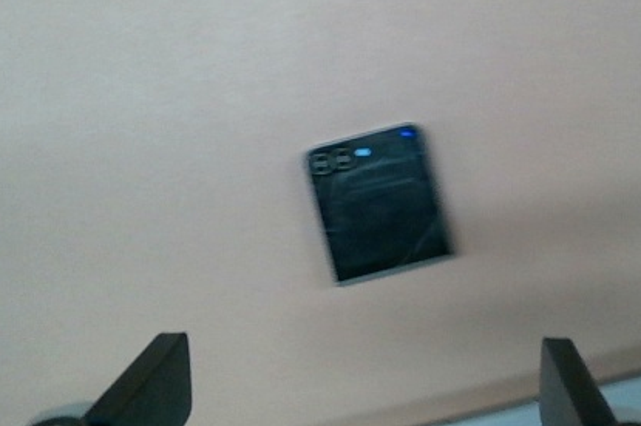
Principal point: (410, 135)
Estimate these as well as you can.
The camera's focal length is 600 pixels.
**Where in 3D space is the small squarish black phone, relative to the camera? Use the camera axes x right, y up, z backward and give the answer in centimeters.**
(-1.8, -3.9, -35.6)

